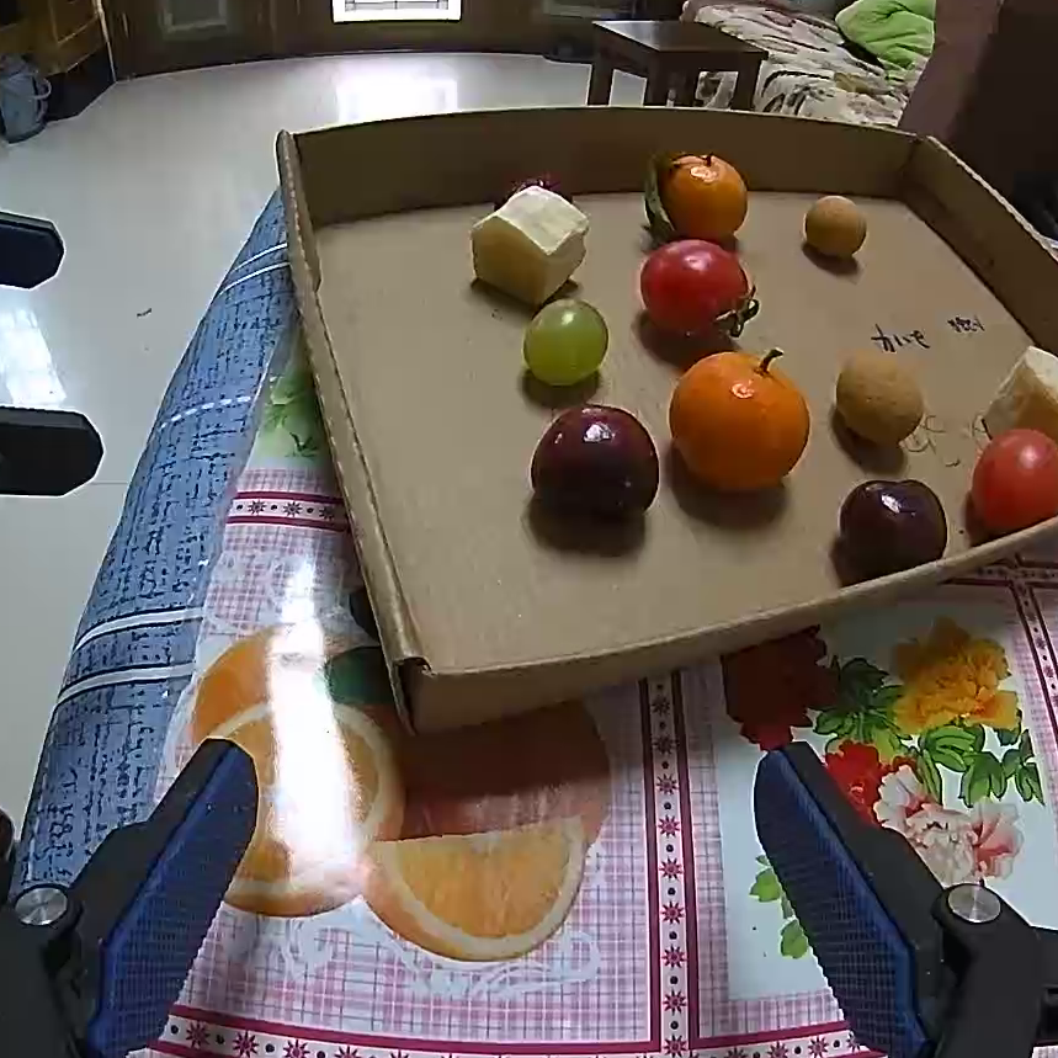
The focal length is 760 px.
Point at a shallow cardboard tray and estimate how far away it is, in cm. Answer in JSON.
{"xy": [498, 607], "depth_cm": 17.2}
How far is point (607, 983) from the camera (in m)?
0.130
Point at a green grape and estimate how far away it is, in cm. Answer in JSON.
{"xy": [567, 334], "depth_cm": 20.0}
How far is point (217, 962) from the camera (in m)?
0.120
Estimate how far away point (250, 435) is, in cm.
20.0
